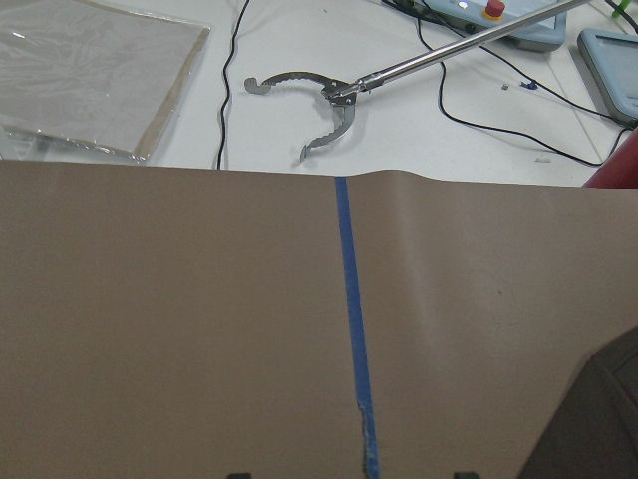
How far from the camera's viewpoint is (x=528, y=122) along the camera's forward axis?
0.67m

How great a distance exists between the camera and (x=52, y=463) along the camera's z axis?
0.836ft

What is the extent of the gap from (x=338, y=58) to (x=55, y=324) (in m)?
0.54

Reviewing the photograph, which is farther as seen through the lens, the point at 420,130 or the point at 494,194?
the point at 420,130

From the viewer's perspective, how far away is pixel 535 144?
2.125 feet

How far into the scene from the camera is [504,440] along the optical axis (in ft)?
0.98

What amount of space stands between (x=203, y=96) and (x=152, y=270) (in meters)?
0.34

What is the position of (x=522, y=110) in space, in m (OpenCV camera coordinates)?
(0.301, -0.195, 0.687)

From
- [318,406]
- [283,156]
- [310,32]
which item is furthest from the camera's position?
[310,32]

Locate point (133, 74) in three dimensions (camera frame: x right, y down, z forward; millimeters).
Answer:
(-233, -210, 579)

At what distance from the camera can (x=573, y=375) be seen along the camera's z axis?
13.15 inches

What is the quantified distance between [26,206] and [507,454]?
378mm

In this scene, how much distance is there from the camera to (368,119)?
2.033 feet

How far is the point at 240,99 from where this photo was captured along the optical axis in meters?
0.60

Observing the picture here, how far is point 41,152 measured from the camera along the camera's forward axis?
497 millimetres

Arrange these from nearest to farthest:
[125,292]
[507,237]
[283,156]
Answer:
[125,292], [507,237], [283,156]

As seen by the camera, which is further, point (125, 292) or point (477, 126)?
point (477, 126)

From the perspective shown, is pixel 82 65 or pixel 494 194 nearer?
pixel 494 194

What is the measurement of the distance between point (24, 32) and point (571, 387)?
2.384 ft

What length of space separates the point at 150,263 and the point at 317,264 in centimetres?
12.2

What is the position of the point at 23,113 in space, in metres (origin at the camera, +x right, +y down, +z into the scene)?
(-0.330, -0.144, 0.515)

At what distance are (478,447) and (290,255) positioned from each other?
0.18m

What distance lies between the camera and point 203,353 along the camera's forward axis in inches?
11.90
